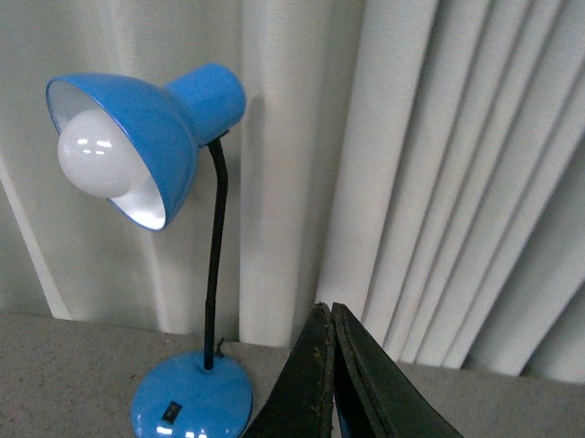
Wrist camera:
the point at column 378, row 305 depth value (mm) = 480
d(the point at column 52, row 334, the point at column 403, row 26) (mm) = 578
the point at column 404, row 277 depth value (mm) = 446
